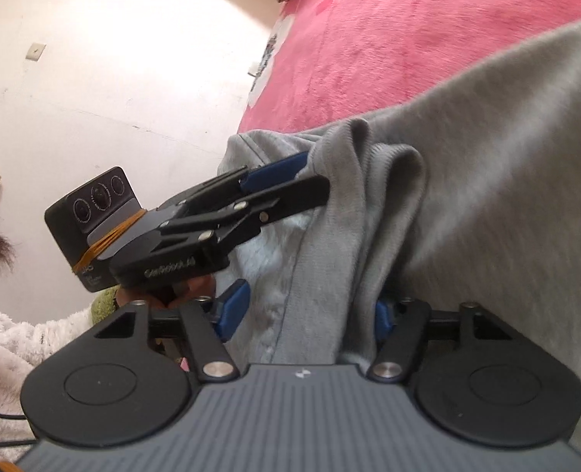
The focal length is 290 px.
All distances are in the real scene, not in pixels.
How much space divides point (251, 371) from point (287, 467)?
0.092ft

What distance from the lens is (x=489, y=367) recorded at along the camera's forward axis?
4.9 centimetres

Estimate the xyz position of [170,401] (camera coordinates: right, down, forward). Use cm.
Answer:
(-2.4, 3.2, 4.6)

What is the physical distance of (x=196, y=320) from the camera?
8.4 centimetres

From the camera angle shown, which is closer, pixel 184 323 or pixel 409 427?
pixel 409 427

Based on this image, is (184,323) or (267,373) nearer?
(267,373)

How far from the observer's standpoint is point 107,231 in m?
0.18

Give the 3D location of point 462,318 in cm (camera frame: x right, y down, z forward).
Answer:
(5.4, 2.6, 7.6)

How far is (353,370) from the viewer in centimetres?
6.1

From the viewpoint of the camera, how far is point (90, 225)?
16.5 cm

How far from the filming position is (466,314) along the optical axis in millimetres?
78

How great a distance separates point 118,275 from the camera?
0.468 ft

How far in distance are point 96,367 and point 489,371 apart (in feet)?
0.30

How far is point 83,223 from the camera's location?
0.526ft

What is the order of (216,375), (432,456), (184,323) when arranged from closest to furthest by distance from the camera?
(432,456) < (216,375) < (184,323)

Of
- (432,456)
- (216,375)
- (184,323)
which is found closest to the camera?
(432,456)

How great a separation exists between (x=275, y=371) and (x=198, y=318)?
0.118 feet

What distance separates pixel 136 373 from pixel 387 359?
2.33 inches

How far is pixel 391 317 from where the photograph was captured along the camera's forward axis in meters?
0.09

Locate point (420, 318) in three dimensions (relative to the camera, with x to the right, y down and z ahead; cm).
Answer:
(4.1, 2.6, 8.1)

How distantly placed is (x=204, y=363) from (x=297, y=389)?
0.079ft

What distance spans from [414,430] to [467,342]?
0.113 ft

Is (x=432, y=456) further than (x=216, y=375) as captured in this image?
No
